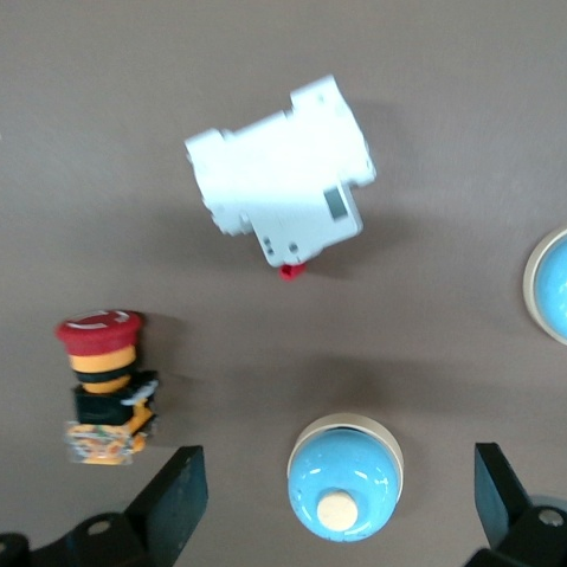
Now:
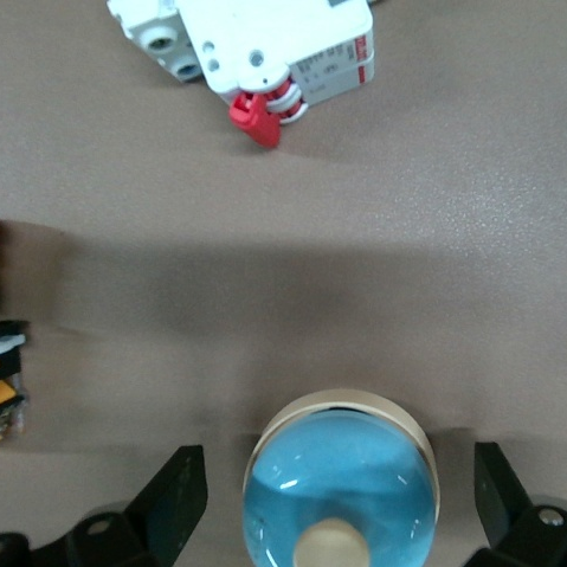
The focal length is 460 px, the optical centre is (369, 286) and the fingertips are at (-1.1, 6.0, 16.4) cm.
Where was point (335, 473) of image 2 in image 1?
[340, 465]
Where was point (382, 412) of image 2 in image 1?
[369, 430]
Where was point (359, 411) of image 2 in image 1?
[355, 429]
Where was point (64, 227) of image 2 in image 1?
[178, 317]
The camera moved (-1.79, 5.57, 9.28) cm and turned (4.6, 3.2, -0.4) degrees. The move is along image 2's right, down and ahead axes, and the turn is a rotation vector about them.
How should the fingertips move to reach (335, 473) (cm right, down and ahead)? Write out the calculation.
Match in image 1: (340, 465)
Lens distortion: small
Without the rotation = (340, 465) rotated by (-4.6, -3.2, 0.4) degrees = (311, 510)
Disparity in y = 510 - 473 = 37 px
Pixels from centre = 510 - 286 = 224 px
Depth = (focal length × move down - pixels from centre × move ahead) / disparity = (460 × 5.57 - 224 × 9.28) / 37 = (2562.2 - 2078.72) / 37 = 483.48 / 37 = 13.1 cm
Right of the camera = (x - centre x) × depth / focal length = (335 - 369) × 13.1 / 460 = -1.0 cm
Down from the camera = (y - centre y) × depth / focal length = (473 - 286) × 13.1 / 460 = 5.3 cm
Offset = (right, down, depth) - fingertips = (-1.0, 5.3, 13.1) - (-1.1, 6.0, 16.4) = (0.1, -0.7, -3.3) cm
Between the fingers? maybe
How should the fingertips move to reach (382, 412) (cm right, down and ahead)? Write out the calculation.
Match in image 1: (369, 430)
Lens distortion: small
Without the rotation = (369, 430) rotated by (-4.6, -3.2, 0.4) degrees = (342, 472)
Disparity in y = 472 - 412 = 60 px
Pixels from centre = 472 - 286 = 186 px
Depth = (focal length × move down - pixels from centre × move ahead) / disparity = (460 × 5.57 - 186 × 9.28) / 60 = (2562.2 - 1726.08) / 60 = 836.12 / 60 = 13.9 cm
Right of the camera = (x - centre x) × depth / focal length = (382 - 369) × 13.9 / 460 = 0.4 cm
Down from the camera = (y - centre y) × depth / focal length = (412 - 286) × 13.9 / 460 = 3.8 cm
Offset = (right, down, depth) - fingertips = (0.4, 3.8, 13.9) - (-1.1, 6.0, 16.4) = (1.5, -2.2, -2.5) cm
Between the fingers? no
